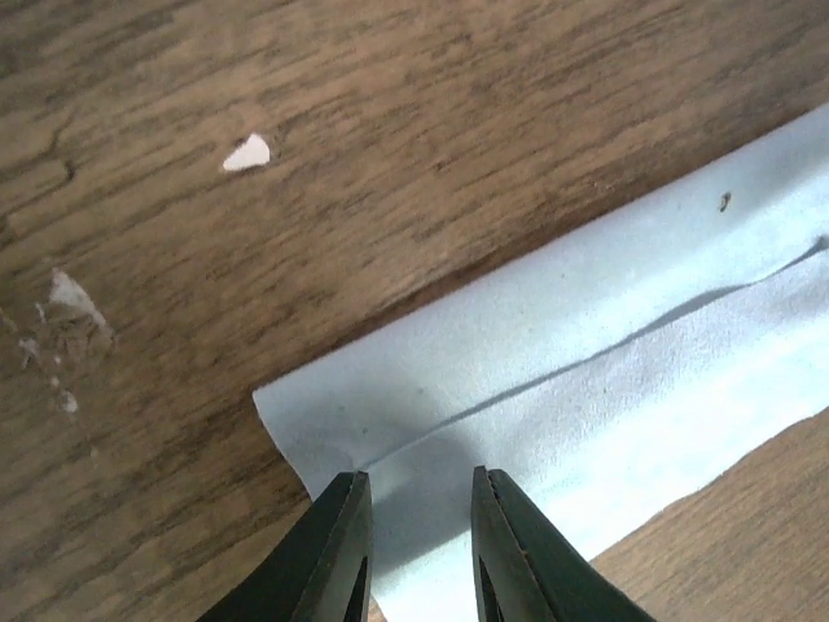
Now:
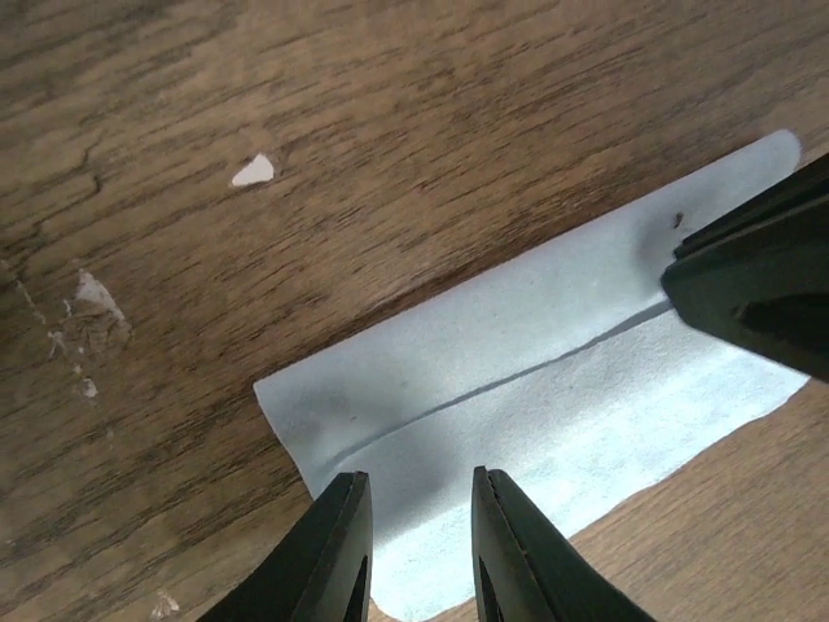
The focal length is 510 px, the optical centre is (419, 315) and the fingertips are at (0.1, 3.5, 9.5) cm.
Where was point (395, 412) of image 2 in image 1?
[411, 423]
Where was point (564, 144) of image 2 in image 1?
[595, 118]
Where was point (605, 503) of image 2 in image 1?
[642, 513]
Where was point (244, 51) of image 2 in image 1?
[233, 15]
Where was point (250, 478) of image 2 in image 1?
[252, 497]
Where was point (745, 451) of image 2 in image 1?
[791, 454]
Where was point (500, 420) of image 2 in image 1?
[527, 429]
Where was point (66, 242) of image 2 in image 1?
[36, 239]
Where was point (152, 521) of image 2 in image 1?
[144, 546]
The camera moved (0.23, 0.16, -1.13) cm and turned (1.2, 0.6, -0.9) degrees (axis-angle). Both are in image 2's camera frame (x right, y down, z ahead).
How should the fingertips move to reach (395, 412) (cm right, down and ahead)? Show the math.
Same point in image 1: (411, 423)
Lens distortion: small
Without the rotation = (411, 423) rotated by (-1.2, -0.6, 0.9) degrees = (404, 434)
Disparity in y = 434 − 412 = 22 px
Pixels from centre = 434 − 315 = 119 px
Depth = (focal length × move down − pixels from centre × move ahead) / disparity = (510 × 0.16 − 119 × (-1.13)) / 22 = (81.6 − (-134.47)) / 22 = 216.07 / 22 = 9.8 cm
Right of the camera = (x − centre x) × depth / focal length = (395 − 419) × 9.8 / 510 = -0.5 cm
Down from the camera = (y − centre y) × depth / focal length = (412 − 315) × 9.8 / 510 = 1.9 cm
From the fingertips = (right, down, depth) − fingertips = (-0.5, 1.9, 9.8) − (0.1, 3.5, 9.5) = (-0.6, -1.6, 0.3) cm
Between the fingers? maybe
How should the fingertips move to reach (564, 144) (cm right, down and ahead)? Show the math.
Same point in image 1: (595, 118)
Lens distortion: small
Without the rotation = (595, 118) rotated by (-1.2, -0.6, 0.9) degrees = (591, 134)
Disparity in x = 591 − 564 = 27 px
Pixels from centre = 591 − 419 = 172 px
Depth = (focal length × move right − pixels from centre × move ahead) / disparity = (510 × 0.23 − 172 × (-1.13)) / 27 = (117.3 − (-194.36)) / 27 = 311.66 / 27 = 11.5 cm
Right of the camera = (x − centre x) × depth / focal length = (564 − 419) × 11.5 / 510 = 3.3 cm
Down from the camera = (y − centre y) × depth / focal length = (144 − 315) × 11.5 / 510 = -3.9 cm
From the fingertips = (right, down, depth) − fingertips = (3.3, -3.9, 11.5) − (0.1, 3.5, 9.5) = (3.2, -7.4, 2.0) cm
Between the fingers? no
